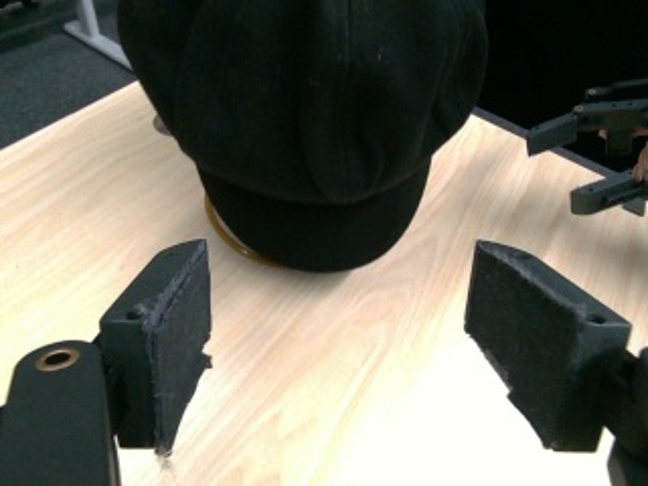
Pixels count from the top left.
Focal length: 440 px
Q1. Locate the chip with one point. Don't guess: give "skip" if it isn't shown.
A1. skip

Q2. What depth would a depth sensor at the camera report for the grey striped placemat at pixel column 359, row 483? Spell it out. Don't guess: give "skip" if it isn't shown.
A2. skip

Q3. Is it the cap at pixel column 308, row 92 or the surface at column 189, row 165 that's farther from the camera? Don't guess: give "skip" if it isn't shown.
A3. The surface at column 189, row 165.

